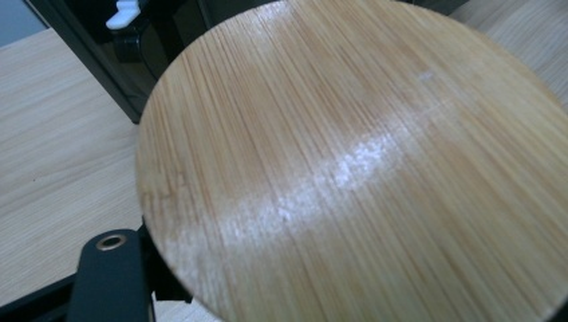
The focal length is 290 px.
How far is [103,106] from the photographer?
263mm

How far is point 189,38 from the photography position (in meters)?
0.166

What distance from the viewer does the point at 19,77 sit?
0.298 metres

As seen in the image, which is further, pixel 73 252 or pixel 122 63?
pixel 73 252

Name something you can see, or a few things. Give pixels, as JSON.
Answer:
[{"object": "lid", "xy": [355, 161]}]

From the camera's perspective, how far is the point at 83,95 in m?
0.273

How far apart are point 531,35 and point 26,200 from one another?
1.455 ft

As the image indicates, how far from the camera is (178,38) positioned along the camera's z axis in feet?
0.554

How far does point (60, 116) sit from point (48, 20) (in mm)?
120

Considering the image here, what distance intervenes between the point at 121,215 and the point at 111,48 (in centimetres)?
11.0

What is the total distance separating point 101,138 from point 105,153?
1.8 cm

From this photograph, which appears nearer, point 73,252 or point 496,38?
point 73,252

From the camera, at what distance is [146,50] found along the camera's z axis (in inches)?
6.15

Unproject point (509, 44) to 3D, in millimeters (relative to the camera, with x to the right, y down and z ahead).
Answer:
(202, -104, 258)

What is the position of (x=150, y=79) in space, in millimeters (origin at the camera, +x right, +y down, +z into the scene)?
(-76, -46, 165)

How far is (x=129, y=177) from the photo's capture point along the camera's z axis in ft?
0.711

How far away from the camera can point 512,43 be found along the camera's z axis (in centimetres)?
25.9

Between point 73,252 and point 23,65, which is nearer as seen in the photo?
point 73,252
